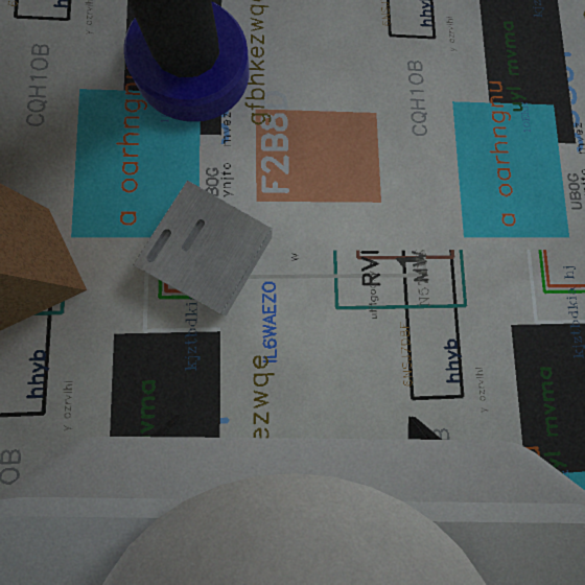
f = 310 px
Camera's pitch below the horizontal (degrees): 83 degrees
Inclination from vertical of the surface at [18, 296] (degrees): 0 degrees
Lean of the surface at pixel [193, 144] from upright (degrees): 90 degrees
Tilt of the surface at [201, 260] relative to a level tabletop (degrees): 0 degrees
